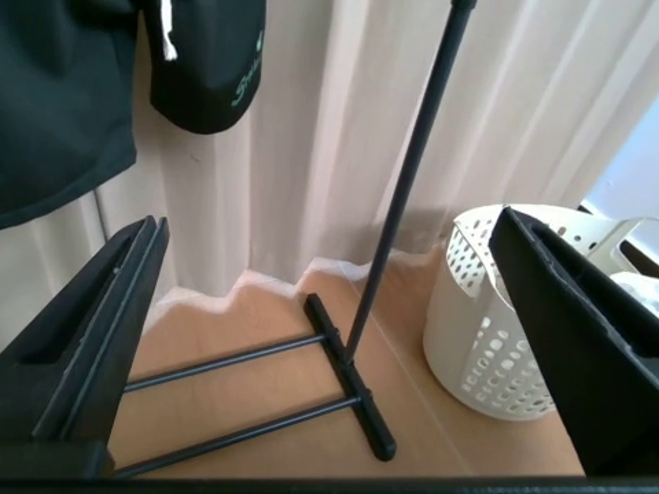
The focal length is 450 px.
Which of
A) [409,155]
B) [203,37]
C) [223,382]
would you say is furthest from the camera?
[223,382]

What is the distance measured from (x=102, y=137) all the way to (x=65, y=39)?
0.324ft

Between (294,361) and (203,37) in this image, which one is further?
(294,361)

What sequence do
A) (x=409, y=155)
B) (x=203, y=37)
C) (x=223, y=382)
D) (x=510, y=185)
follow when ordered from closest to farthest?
(x=203, y=37) < (x=409, y=155) < (x=223, y=382) < (x=510, y=185)

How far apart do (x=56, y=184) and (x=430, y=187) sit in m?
0.928

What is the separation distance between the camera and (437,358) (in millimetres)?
994

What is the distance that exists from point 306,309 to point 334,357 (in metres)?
0.154

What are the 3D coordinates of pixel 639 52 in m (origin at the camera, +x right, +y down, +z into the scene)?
(0.712, -0.449, 1.087)

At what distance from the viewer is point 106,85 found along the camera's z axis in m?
0.364

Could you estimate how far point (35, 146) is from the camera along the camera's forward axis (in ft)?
0.995

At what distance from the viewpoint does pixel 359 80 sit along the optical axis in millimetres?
857

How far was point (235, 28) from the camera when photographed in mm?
472

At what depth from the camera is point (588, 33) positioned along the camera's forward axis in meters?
0.970

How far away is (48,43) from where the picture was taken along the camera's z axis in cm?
28.2

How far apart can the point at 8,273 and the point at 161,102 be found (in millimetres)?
503

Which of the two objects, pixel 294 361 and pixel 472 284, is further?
pixel 294 361

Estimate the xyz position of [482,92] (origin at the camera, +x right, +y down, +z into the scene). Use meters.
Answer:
(0.316, -0.322, 0.961)

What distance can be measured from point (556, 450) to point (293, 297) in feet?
2.168

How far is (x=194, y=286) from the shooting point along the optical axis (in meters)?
1.026

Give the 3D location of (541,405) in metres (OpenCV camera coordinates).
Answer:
(0.410, 0.309, 0.901)

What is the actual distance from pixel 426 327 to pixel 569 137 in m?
0.646

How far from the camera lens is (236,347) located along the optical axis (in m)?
1.006

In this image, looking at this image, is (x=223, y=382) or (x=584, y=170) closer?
(x=223, y=382)
